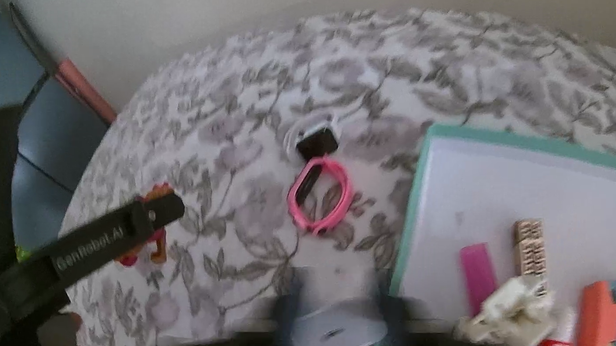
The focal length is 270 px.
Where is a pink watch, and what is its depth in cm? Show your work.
Position in the image: (318, 165)
Opposite edges: (301, 228), (340, 164)
Span in the image = √((340 − 301)² + (228 − 164)²) = 75 px
Real span ≈ 6.1 cm
Depth = focal length × real span / span in the image = 270 × 6.1 / 75 = 22.0 cm
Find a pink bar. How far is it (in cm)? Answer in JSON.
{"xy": [476, 264], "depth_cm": 15.7}
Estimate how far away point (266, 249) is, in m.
0.222
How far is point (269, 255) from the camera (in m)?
0.218
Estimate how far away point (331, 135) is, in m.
0.231
